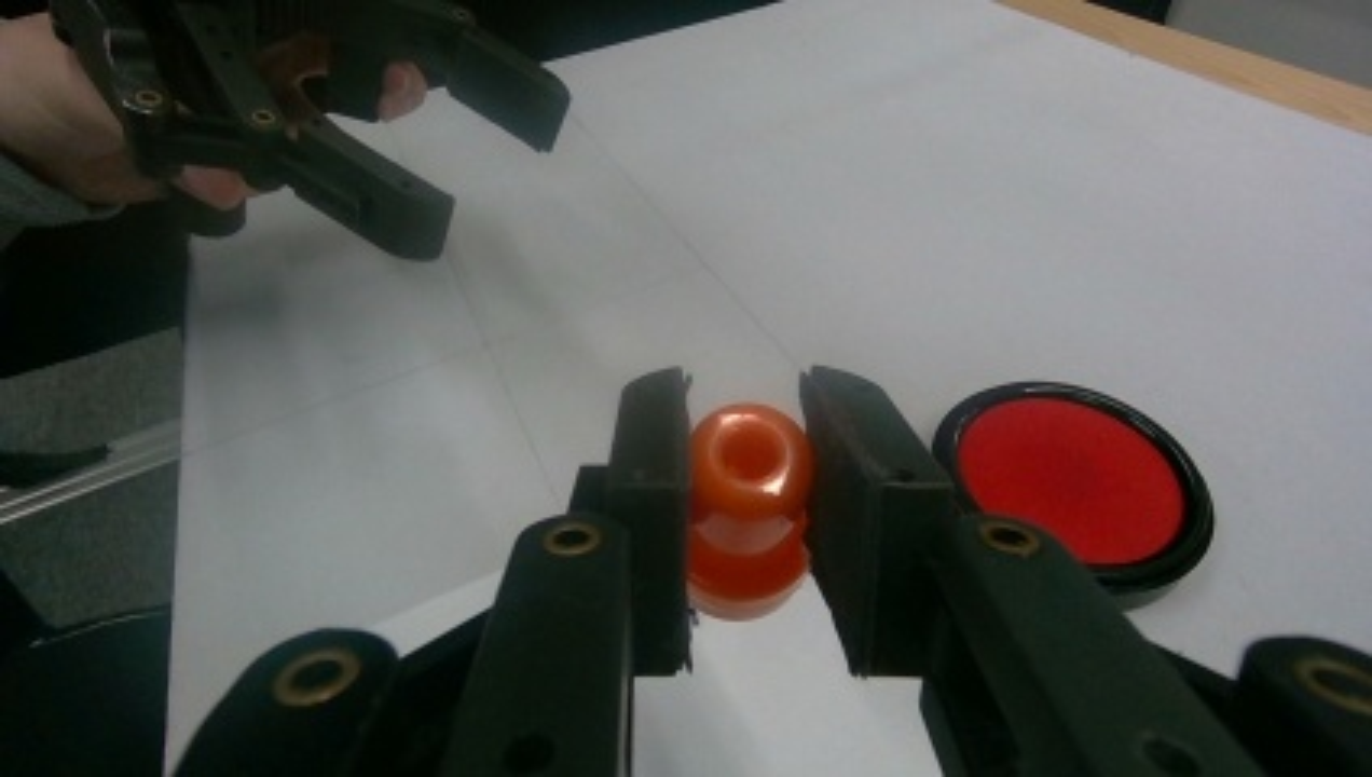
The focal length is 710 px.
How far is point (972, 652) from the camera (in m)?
0.07
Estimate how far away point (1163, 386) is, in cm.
22.4
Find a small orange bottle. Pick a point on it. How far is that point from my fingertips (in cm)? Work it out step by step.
Where the fingertips would meet: at (740, 428), depth: about 11.2 cm
Small orange bottle: at (749, 445), depth: about 9.5 cm
Ahead = object depth - fingertip depth = 9.5 - 11.2 = -1.7 cm
Right of the fingertips: about 0.0 cm
Down from the fingertips: about 0.1 cm
Straight-line distance = sqrt(ahead^2 + right^2 + down^2) = sqrt((-1.7)^2 + 0.0^2 + 0.1^2) = 1.7 cm
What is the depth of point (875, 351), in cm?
24.5
